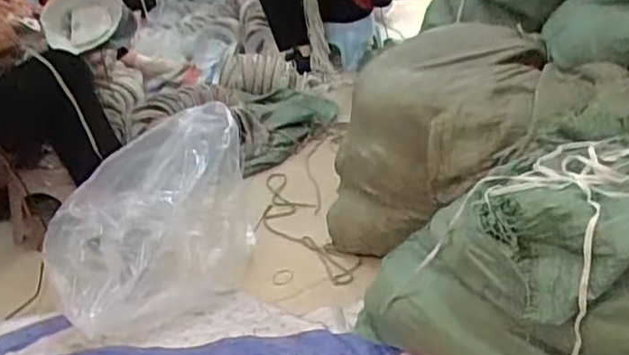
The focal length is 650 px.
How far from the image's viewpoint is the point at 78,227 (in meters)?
1.24

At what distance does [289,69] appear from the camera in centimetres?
227.9

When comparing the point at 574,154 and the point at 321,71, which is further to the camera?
the point at 321,71

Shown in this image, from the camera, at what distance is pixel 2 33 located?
50.76 inches

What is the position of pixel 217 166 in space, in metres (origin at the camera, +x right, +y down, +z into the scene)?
(-0.196, -0.022, 1.317)

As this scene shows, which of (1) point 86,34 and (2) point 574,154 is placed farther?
(1) point 86,34

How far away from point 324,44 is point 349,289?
128.7 cm

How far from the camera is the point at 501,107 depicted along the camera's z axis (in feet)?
3.68

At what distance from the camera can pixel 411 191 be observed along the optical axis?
1.29 meters

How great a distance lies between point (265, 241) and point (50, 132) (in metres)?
0.53

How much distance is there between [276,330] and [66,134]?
66.8cm

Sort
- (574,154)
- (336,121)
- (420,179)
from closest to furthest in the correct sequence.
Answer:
(574,154) < (420,179) < (336,121)

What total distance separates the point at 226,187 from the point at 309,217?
0.730 ft

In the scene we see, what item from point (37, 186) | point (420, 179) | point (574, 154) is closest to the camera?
point (574, 154)

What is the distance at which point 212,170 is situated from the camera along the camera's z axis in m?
1.31

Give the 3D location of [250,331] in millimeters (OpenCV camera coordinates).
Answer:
(-121, 291, 1220)

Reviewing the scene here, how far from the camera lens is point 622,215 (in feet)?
2.59

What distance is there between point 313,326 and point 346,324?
0.210 ft

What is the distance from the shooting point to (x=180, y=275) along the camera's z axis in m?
1.25

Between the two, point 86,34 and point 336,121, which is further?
point 336,121

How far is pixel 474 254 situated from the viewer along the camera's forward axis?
826 millimetres

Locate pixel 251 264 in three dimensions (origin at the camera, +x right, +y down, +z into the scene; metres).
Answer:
(-0.132, 0.180, 1.349)

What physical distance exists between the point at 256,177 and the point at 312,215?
10.00 inches
